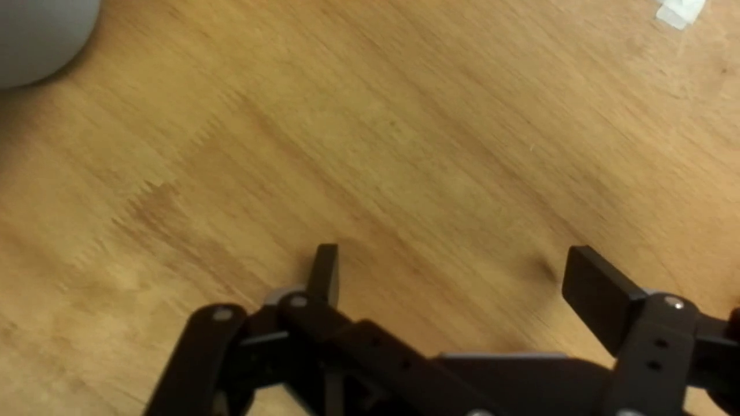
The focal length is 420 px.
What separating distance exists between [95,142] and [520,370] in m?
0.17

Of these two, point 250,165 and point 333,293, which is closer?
point 333,293

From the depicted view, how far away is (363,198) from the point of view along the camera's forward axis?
0.542 feet

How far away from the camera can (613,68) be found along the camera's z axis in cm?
17.0

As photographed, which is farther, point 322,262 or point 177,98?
point 177,98

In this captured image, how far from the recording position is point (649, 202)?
0.556ft

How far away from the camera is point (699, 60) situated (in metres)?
0.17

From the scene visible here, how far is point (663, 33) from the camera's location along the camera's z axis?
171 millimetres

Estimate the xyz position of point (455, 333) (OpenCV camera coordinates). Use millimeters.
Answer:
(32, 48, 165)

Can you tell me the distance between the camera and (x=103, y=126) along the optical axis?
0.16 meters

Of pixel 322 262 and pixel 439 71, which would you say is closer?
pixel 322 262

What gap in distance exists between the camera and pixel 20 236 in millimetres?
160

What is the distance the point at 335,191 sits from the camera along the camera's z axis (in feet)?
0.54

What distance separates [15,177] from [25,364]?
0.231 feet

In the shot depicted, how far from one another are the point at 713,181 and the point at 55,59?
0.834 feet

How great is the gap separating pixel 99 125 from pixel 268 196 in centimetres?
7.0

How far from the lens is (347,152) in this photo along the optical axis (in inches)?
6.51

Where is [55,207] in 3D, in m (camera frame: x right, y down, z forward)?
(-0.120, -0.001, 0.160)

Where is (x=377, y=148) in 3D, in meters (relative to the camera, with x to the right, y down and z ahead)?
(0.002, -0.024, 0.166)

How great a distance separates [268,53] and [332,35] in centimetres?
2.6

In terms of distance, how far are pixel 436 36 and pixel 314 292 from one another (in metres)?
0.11
